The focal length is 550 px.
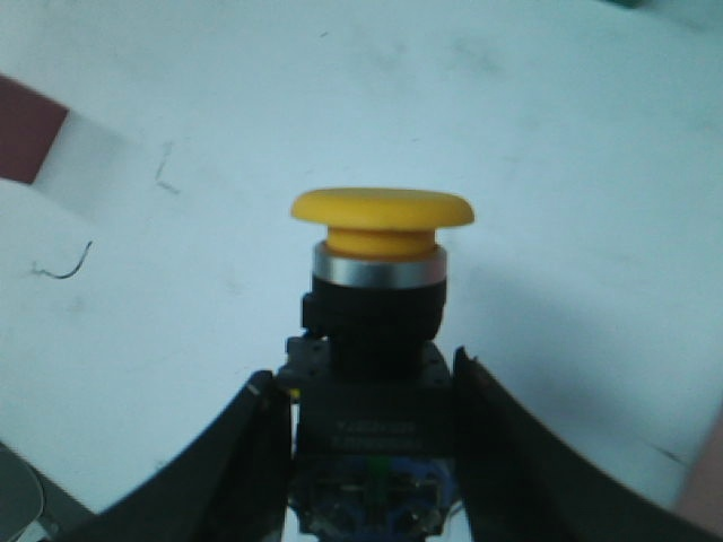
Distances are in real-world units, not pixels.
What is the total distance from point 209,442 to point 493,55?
0.929 feet

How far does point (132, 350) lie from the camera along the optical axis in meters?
0.35

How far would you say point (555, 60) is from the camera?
30.4 centimetres

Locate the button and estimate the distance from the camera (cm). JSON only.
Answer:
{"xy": [377, 328], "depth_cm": 10.7}

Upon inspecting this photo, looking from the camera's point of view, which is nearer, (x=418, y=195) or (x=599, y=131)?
(x=418, y=195)

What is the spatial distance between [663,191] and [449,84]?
126 mm

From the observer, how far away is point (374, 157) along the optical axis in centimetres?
32.2

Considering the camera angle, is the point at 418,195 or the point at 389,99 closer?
the point at 418,195

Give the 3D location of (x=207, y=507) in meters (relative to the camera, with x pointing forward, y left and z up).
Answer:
(0.070, 0.019, -0.031)

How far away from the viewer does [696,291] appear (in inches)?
10.92

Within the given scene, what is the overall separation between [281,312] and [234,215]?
0.219 feet

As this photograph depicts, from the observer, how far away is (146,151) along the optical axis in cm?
35.7

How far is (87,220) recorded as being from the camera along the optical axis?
0.36 meters

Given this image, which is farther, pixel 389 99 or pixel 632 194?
pixel 389 99

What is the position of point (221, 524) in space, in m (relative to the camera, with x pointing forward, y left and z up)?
(0.070, 0.017, -0.033)

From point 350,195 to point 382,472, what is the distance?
0.05 metres

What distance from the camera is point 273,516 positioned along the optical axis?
0.319ft

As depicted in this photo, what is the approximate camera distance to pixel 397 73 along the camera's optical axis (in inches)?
12.74
